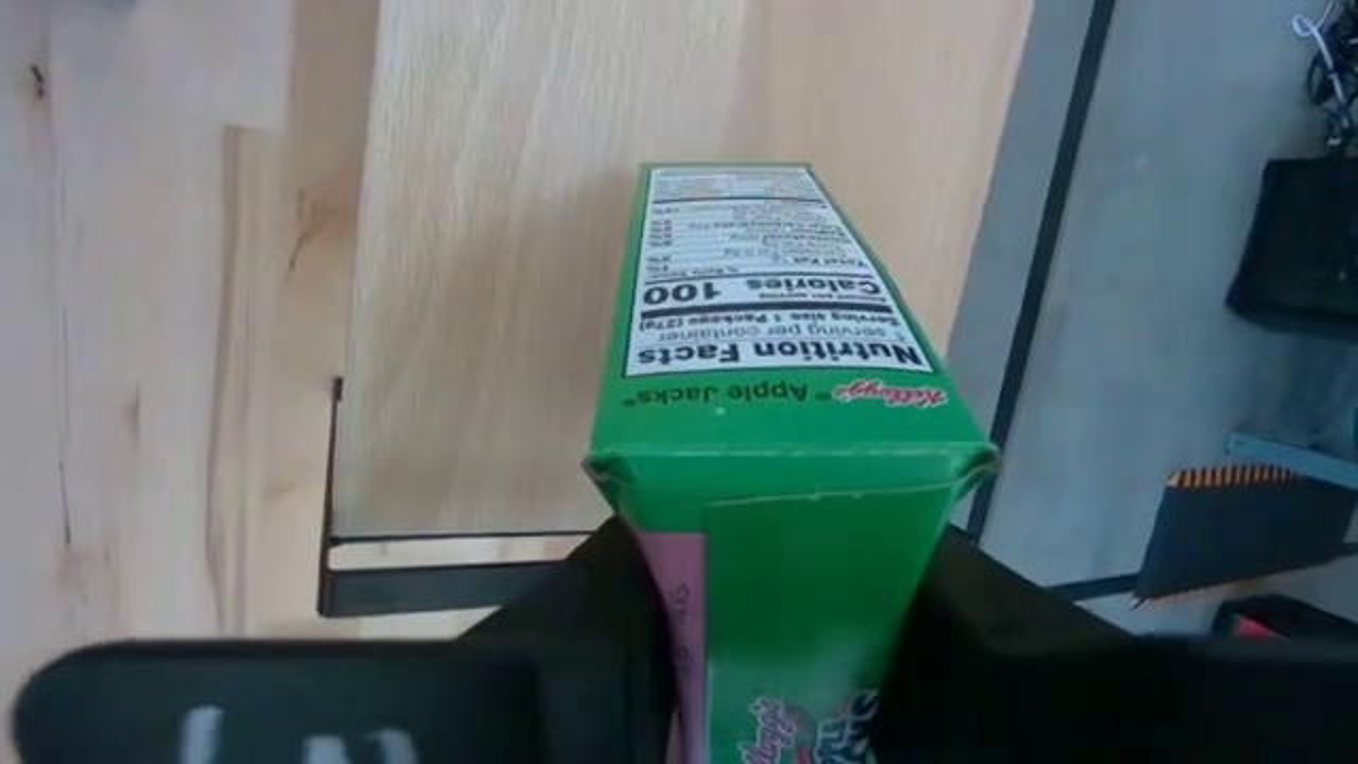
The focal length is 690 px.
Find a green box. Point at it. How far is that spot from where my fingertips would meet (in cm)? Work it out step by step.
Where the fingertips would meet: pixel (754, 503), depth ~ 10.9 cm
Green box: pixel (790, 448), depth ~ 6.6 cm
Forward = object depth - fingertip depth = 6.6 - 10.9 = -4.3 cm
Right of the fingertips ~ -0.1 cm
Down from the fingertips ~ -1.2 cm
Straight-line distance = sqrt(forward**2 + right**2 + down**2) = sqrt((-4.3)**2 + (-0.1)**2 + (-1.2)**2) = 4.5 cm
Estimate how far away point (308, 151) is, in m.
0.273
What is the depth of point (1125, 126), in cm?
172.8
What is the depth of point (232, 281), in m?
0.273
